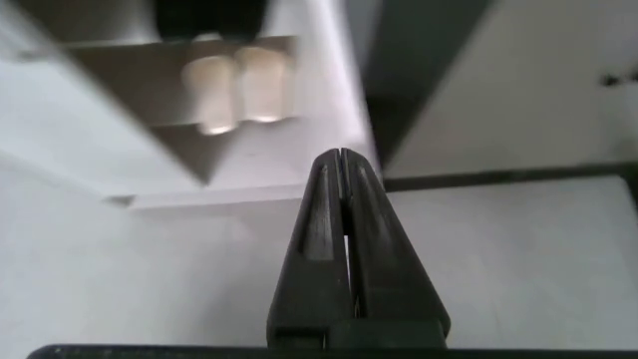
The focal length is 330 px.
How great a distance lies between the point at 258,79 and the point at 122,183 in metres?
0.426

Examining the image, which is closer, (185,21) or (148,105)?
(185,21)

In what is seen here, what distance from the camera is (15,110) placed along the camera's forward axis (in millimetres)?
457

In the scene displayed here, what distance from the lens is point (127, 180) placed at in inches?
29.48

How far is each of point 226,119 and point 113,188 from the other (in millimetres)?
400

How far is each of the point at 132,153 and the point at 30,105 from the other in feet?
0.590

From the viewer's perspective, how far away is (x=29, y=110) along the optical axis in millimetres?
460

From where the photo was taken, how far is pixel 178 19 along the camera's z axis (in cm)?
40.1

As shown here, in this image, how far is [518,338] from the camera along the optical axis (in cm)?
80.1

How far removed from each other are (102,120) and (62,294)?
0.570 metres

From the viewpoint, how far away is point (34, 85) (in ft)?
1.357

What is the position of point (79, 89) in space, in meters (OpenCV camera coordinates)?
(-0.313, -0.119, 0.428)

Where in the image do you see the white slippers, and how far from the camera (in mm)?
[239, 89], 611 mm

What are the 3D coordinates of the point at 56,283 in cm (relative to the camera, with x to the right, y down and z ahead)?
(-65.1, 26.6, 81.2)

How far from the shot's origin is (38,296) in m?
0.801

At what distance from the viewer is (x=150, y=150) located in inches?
24.09

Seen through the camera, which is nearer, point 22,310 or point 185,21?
point 185,21

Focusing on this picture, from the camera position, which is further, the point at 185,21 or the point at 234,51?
the point at 234,51
